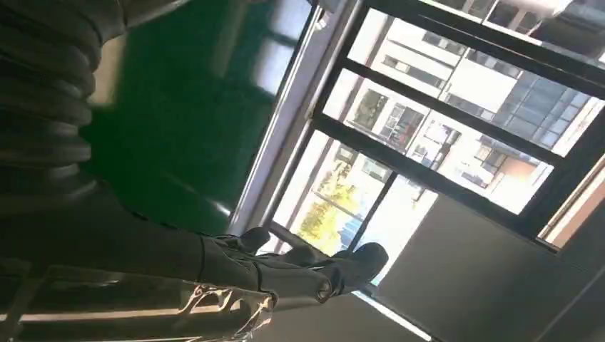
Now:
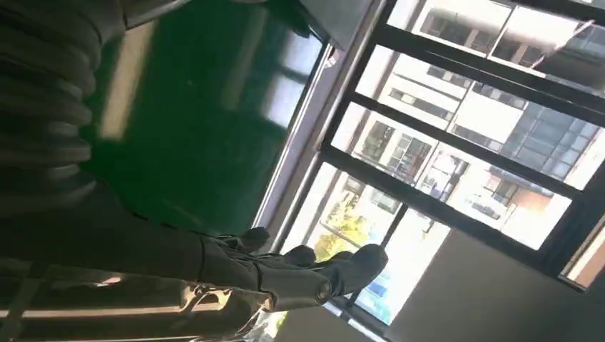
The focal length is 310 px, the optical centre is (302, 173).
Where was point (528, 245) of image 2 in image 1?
[511, 211]
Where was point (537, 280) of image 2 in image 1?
[518, 244]
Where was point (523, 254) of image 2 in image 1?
[505, 219]
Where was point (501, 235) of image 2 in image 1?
[487, 202]
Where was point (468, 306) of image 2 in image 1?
[452, 269]
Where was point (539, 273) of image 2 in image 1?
[519, 236]
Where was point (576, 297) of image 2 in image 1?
[551, 258]
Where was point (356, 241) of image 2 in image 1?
[347, 208]
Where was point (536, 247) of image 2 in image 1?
[517, 213]
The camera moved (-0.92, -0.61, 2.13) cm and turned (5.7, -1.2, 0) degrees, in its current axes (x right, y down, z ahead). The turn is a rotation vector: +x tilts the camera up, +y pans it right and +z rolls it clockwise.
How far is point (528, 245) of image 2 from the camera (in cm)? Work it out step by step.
Match in image 1: (511, 211)
Lens distortion: small
With the camera's turn undone = (511, 211) rotated by (-5.7, 1.2, 0) degrees = (524, 244)
Shift in x = 524 - 528 = -4 px, too small to triangulate
Depth ≈ 249.7 cm
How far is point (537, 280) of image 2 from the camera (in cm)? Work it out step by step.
Match in image 1: (518, 244)
Lens distortion: small
With the camera's turn undone = (518, 244) rotated by (-5.7, 1.2, 0) degrees = (534, 279)
Shift in x = 534 - 537 = -3 px, too small to triangulate
Depth ≈ 245.6 cm
